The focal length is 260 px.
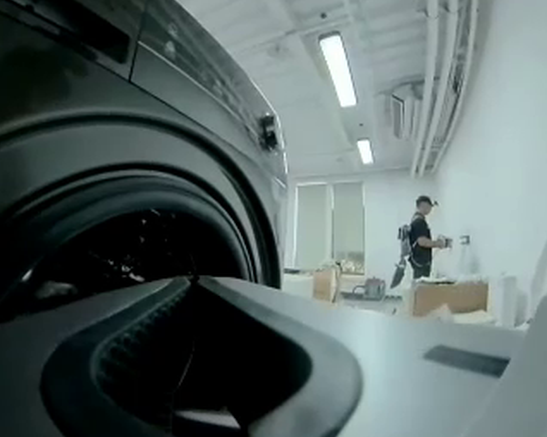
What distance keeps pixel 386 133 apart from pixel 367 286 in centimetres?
304.8

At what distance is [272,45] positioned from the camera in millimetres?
2269

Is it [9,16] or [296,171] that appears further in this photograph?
[296,171]

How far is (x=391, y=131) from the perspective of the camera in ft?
14.21

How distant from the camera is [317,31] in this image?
1.98 m

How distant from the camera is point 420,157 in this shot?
15.553ft

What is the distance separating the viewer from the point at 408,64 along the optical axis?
2654mm

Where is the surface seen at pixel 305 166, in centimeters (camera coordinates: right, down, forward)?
(73.0, -114.0, 589.5)

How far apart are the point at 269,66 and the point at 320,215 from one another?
4007 mm

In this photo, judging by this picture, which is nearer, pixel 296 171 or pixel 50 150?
pixel 50 150

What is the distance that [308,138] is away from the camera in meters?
4.58

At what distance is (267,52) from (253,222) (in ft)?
8.76

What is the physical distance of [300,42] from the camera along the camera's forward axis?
204.7cm

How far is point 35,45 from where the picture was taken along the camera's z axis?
0.276 ft

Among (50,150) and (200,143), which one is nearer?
(50,150)

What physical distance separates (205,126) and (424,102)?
3.44 metres

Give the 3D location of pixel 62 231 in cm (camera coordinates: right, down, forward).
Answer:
(-11.7, 1.4, 11.8)
